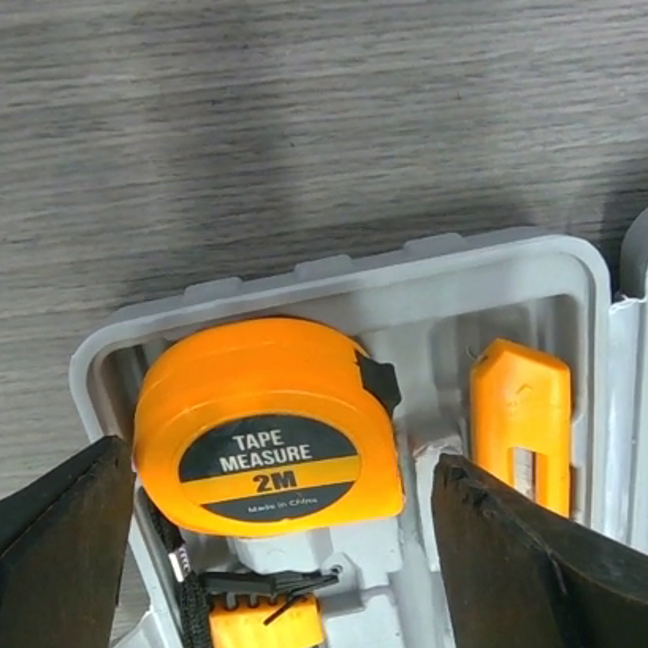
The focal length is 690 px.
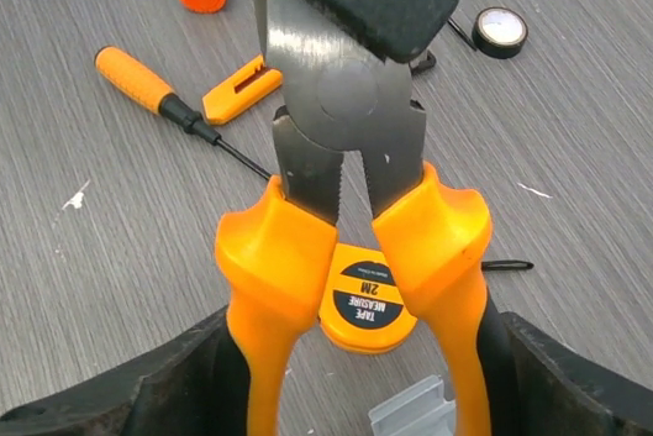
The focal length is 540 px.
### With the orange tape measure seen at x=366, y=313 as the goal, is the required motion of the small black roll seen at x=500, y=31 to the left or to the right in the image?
left

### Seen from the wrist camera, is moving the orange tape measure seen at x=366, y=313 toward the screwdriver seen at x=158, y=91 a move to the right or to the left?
left

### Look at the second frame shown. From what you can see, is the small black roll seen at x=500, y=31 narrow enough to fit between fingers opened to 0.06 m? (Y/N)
Y

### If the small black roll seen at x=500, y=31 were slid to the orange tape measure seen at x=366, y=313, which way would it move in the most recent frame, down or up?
down

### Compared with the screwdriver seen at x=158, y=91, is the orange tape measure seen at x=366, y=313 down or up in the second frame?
down

